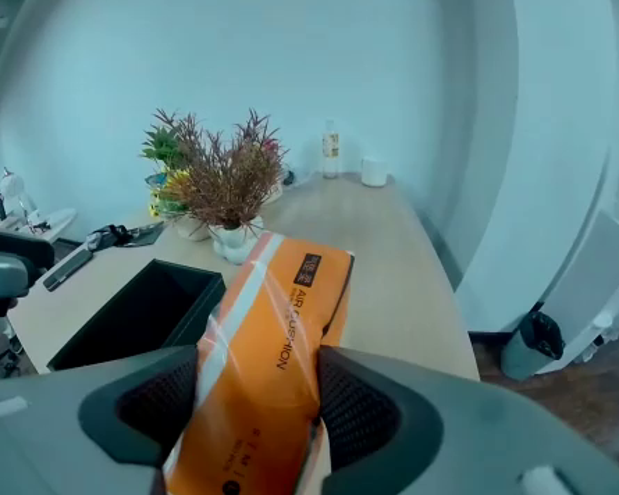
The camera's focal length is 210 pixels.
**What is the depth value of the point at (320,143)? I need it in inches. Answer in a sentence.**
The point at (320,143) has a depth from the camera of 32.2 inches.

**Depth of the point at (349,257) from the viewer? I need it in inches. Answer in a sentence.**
The distance between the lens and the point at (349,257) is 4.9 inches.

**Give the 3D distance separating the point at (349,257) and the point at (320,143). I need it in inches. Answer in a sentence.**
The actual distance between the point at (349,257) and the point at (320,143) is close to 32.1 inches.

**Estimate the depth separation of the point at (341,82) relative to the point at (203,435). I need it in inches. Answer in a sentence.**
From the viewpoint, the point at (341,82) is farther than the point at (203,435) by approximately 24.5 inches.

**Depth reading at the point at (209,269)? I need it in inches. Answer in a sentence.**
The point at (209,269) sits 14.9 inches from the camera.

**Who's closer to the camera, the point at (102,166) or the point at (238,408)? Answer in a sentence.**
Of the point at (102,166) and the point at (238,408), nearest the camera position is the point at (238,408).

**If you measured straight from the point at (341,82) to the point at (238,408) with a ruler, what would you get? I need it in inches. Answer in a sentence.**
Measured point to point, the point at (341,82) and the point at (238,408) are 36.8 inches apart.

